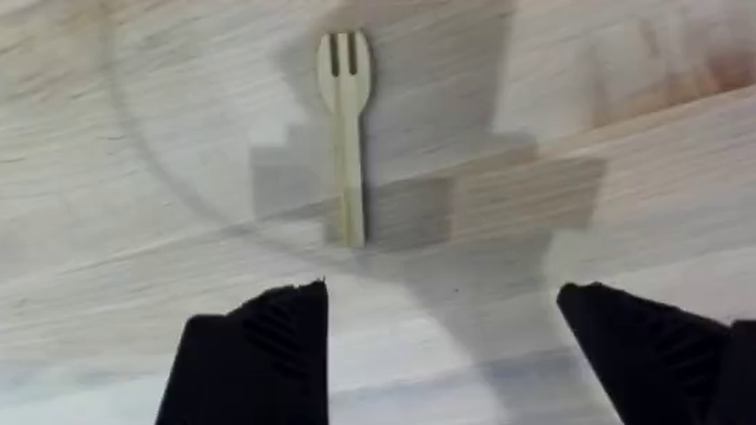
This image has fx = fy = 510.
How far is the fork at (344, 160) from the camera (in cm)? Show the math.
Actual span ~ 11.3 cm
Opposite edges: (344, 31), (344, 243)
Apparent span = 243 - 31 = 212 px
Distance from the camera = focal length * actual span / apparent span = 510 * 11.3 / 212 = 27.2 cm
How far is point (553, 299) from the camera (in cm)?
30.8
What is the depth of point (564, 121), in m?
0.26
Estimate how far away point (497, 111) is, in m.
0.26
